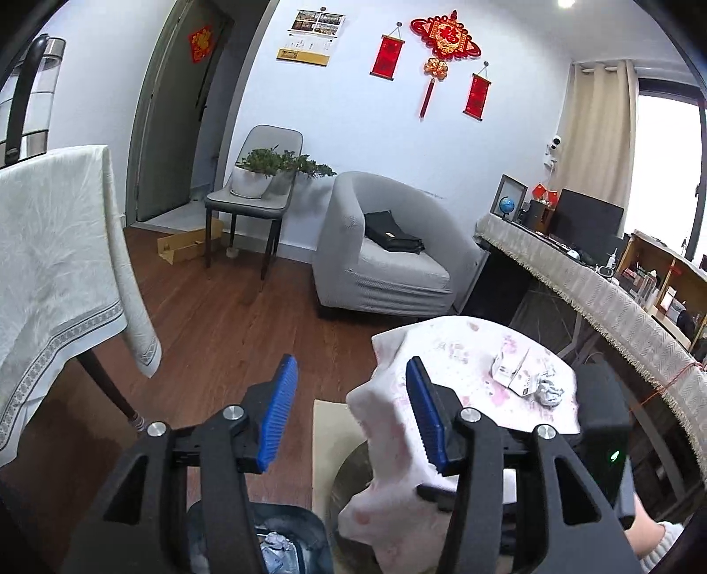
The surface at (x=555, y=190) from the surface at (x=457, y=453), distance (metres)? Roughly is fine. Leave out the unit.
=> 2.17
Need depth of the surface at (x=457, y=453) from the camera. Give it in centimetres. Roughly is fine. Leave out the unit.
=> 7
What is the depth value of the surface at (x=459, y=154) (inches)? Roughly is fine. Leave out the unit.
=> 58
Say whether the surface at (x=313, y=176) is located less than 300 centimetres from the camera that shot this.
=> yes
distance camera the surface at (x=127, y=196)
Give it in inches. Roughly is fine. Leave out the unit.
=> 56
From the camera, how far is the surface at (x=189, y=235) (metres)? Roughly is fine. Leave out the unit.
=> 1.49
